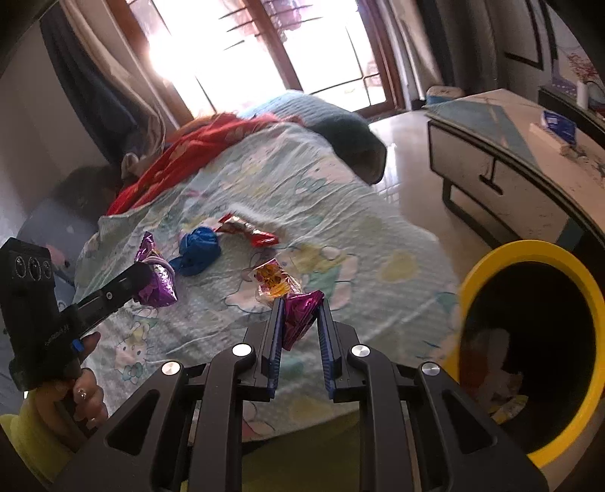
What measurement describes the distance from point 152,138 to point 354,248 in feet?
4.533

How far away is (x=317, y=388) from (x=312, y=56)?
190.4 cm

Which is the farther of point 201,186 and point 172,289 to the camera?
point 201,186

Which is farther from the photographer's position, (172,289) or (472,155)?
(472,155)

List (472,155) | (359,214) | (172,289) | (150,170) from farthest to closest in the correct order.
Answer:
(150,170)
(472,155)
(359,214)
(172,289)

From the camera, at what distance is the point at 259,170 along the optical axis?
1.265 ft

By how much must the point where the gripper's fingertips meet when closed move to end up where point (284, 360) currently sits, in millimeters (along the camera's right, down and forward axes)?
(-14, 52, 39)

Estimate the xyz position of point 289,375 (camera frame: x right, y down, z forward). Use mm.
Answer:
(-9, 97, 159)

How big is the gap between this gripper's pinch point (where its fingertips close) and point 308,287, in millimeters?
80

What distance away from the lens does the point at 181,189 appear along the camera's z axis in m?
0.468

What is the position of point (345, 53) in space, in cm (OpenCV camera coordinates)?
(34.4, -151.1, 129.6)

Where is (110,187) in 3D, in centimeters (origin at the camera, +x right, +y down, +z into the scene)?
(-134.5, -43.7, 118.2)

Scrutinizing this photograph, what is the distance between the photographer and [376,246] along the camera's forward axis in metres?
0.207

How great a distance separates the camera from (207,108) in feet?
4.427

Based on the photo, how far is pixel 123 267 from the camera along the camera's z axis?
1.269 feet

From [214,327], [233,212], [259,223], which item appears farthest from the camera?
[233,212]

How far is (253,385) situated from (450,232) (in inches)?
38.24

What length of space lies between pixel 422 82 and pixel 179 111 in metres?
1.821

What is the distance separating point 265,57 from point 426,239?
1.716 meters

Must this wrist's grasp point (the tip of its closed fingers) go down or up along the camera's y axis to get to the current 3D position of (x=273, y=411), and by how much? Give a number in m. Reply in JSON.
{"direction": "down", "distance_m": 0.089}

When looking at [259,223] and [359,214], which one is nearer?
[359,214]

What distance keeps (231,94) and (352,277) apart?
1.703 meters

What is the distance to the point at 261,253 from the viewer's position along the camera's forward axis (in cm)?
25.6

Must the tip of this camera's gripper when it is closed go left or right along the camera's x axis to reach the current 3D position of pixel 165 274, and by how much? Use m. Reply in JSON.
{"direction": "left", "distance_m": 0.106}

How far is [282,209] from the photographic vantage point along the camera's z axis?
296 mm

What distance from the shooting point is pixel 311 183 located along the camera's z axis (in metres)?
0.303

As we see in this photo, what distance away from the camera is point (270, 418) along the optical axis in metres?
0.145
